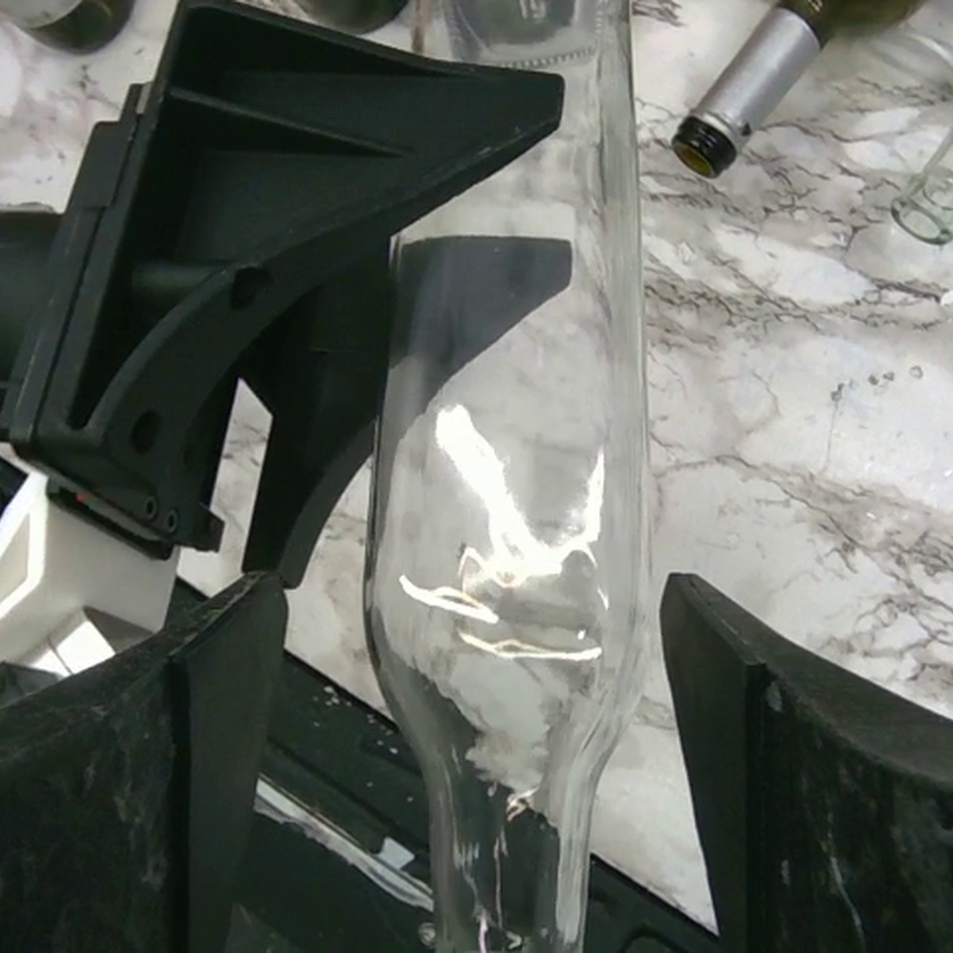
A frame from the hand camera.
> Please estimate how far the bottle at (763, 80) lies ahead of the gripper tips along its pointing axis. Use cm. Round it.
28 centimeters.
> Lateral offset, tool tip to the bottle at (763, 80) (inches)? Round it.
4 inches right.
